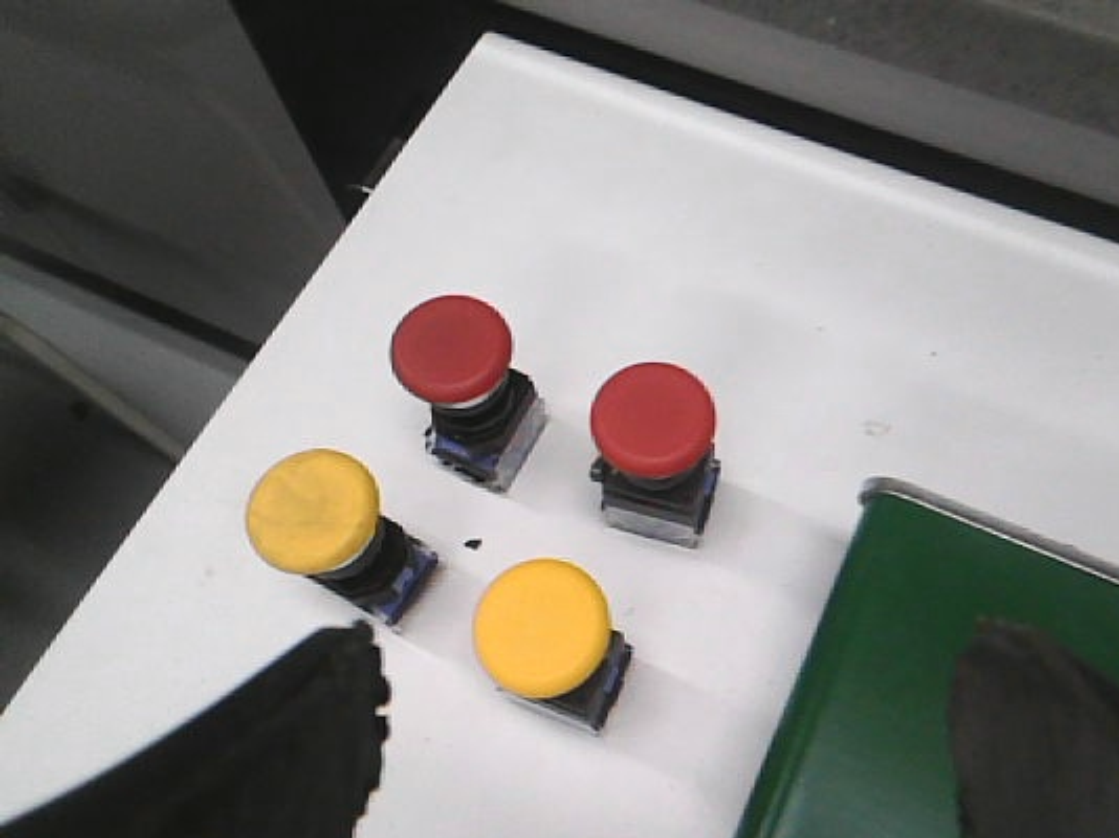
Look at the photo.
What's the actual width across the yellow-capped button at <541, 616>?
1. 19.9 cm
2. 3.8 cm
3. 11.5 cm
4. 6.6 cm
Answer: 2. 3.8 cm
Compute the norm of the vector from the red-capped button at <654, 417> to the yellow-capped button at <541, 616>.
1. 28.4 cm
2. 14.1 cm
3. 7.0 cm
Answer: 3. 7.0 cm
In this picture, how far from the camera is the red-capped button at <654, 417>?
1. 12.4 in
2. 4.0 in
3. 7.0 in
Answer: 1. 12.4 in
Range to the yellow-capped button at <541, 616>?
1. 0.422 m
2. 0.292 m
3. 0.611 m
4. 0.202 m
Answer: 2. 0.292 m
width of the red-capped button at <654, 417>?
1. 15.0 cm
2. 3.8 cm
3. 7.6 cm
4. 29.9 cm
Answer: 2. 3.8 cm
